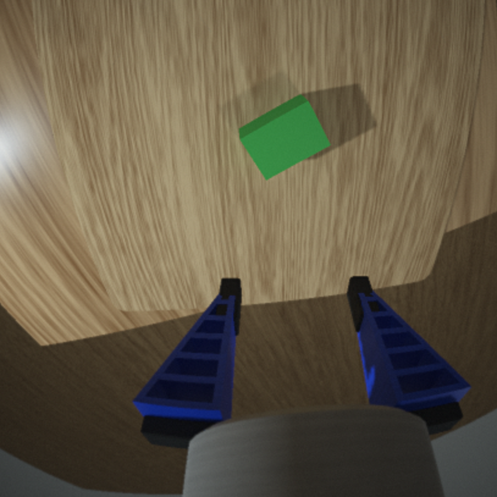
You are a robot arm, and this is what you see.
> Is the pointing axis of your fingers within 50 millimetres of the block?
yes
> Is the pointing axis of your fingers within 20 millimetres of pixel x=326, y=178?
no
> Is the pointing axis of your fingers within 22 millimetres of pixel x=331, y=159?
no
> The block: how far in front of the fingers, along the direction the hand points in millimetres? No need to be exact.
111 millimetres
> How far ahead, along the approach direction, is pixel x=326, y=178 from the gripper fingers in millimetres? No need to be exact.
139 millimetres
